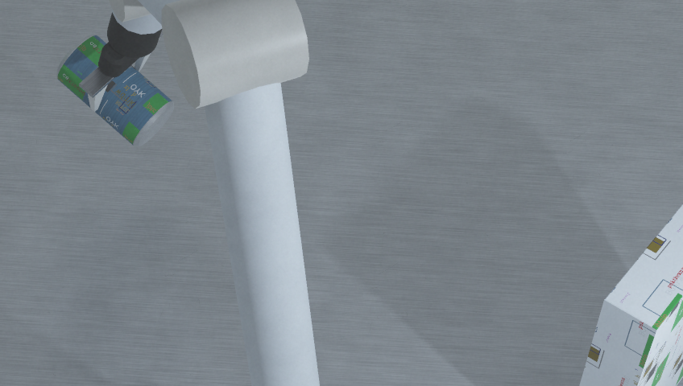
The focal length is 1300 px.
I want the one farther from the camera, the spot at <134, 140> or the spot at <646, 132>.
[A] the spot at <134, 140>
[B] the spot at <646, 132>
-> B
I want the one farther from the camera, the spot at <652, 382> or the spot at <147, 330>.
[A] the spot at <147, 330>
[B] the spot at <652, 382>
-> A
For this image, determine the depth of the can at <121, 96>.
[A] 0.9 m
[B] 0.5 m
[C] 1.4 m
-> C
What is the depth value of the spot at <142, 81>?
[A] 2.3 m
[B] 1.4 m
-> B
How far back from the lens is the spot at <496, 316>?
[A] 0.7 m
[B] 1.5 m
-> B
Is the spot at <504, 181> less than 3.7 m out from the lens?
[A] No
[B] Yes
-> B
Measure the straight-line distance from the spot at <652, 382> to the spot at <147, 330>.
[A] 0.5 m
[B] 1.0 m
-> A
